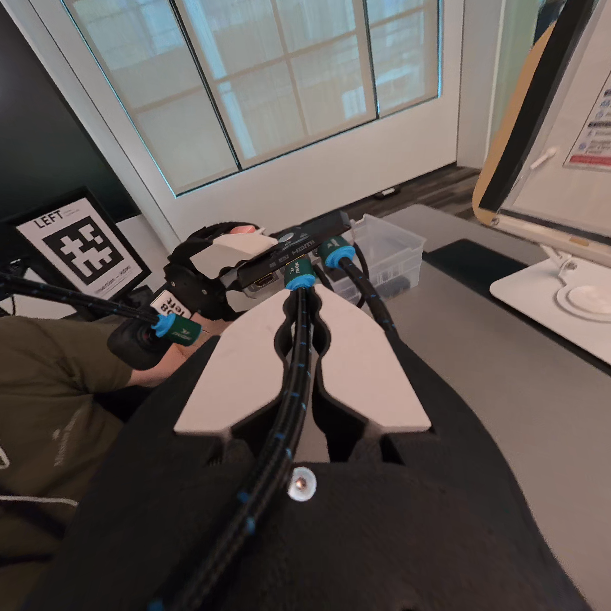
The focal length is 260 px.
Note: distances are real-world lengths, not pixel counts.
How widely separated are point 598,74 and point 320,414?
17.49 inches

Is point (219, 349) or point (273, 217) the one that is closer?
point (219, 349)

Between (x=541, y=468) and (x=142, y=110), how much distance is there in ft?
10.341

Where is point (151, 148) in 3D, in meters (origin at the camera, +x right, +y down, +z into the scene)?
(-1.415, -1.447, 2.362)

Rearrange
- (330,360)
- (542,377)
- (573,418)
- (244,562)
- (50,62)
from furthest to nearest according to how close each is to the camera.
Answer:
(50,62) > (542,377) > (573,418) > (330,360) > (244,562)

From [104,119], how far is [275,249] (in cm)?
296.1

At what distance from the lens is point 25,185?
1078 mm

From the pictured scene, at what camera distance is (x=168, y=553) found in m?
0.042

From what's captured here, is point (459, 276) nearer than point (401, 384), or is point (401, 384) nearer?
point (401, 384)

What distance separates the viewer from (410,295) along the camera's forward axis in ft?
1.660

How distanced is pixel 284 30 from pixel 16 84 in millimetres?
2181

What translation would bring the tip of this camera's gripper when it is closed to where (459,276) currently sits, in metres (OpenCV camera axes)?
(0.306, -0.050, 0.362)

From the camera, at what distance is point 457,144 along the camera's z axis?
300.4cm

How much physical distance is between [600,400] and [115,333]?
19.90 inches

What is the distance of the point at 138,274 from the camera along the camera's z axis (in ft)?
2.924

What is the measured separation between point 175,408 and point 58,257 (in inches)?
35.14

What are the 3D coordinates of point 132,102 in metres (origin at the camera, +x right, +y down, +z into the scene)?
(-1.466, -1.719, 2.172)

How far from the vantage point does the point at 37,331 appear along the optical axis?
1.155 feet

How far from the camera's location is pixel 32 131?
3.324 feet

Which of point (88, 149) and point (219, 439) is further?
point (88, 149)

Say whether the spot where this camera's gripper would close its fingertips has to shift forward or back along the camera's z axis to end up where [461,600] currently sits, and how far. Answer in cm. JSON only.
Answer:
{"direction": "back", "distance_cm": 10.7}

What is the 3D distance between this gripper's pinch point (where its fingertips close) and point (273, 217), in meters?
2.950

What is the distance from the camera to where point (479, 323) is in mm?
411

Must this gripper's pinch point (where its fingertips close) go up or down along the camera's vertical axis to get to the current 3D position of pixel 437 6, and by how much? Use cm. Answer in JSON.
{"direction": "up", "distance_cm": 276.5}

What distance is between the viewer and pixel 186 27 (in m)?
2.036

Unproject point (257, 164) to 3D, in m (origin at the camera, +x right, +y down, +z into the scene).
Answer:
(-0.499, -1.460, 2.652)

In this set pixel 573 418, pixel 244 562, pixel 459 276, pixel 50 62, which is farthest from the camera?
pixel 50 62
